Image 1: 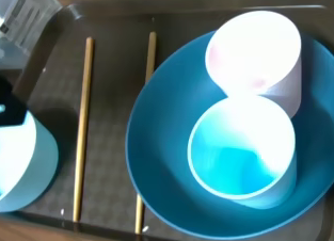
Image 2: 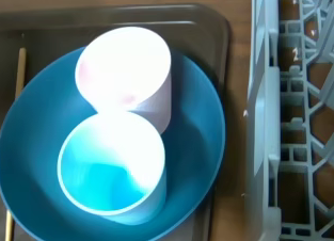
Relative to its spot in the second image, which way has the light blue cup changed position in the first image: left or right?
right

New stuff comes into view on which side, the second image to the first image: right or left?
left

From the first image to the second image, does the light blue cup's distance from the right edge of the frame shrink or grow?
grow

